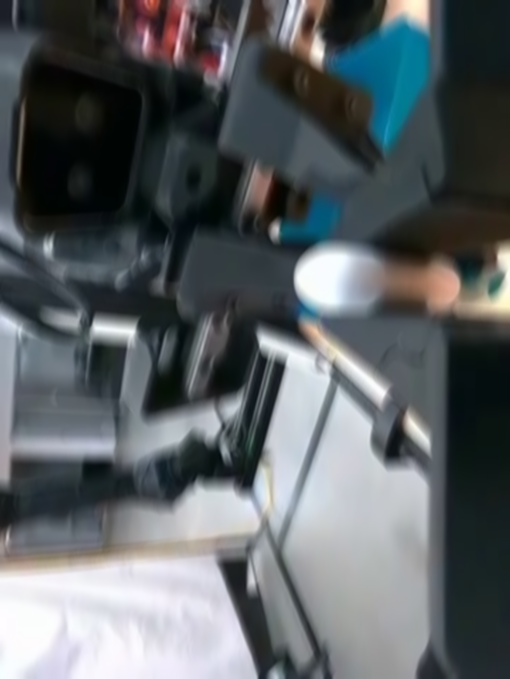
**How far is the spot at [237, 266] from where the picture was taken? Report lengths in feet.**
0.5 feet.

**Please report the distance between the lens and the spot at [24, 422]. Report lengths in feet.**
16.3 feet.

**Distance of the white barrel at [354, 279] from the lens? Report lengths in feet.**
0.3 feet.

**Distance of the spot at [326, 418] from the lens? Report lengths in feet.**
6.9 feet.

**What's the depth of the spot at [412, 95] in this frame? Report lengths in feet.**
1.2 feet.

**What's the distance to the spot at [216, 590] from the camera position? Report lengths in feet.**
7.6 feet.

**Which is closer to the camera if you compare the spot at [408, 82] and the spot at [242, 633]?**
The spot at [408, 82].

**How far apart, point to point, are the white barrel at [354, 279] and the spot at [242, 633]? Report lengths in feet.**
8.2 feet.

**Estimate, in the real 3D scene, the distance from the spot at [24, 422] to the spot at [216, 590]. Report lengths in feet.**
11.6 feet.

